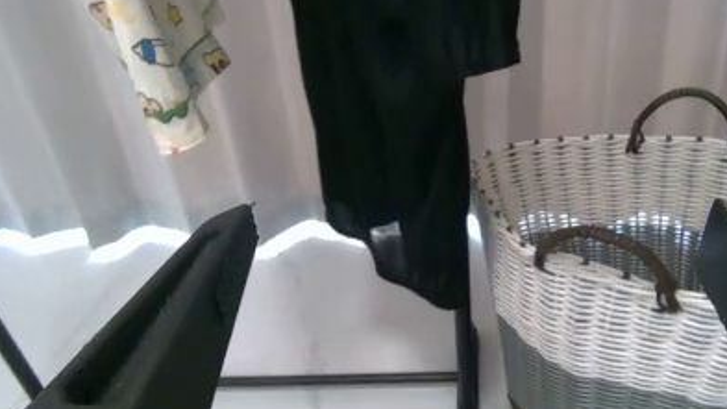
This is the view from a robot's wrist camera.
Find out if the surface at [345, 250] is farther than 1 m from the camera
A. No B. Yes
B. Yes
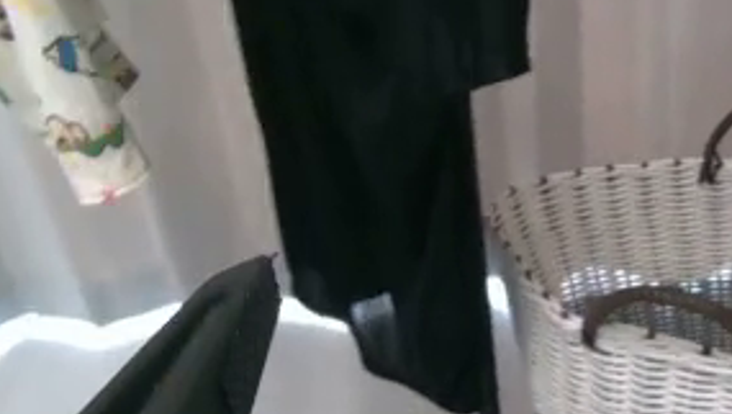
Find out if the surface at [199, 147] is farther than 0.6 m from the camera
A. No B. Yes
B. Yes
